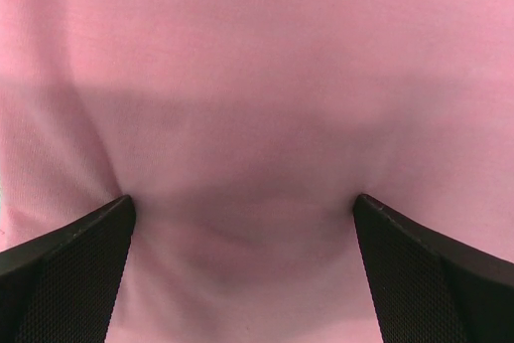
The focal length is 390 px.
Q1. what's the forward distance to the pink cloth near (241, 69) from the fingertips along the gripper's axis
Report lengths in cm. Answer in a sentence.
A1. To be level with the pink cloth near (241, 69), the gripper must still advance 2.3 cm.

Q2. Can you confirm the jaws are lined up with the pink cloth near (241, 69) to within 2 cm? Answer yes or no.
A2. no

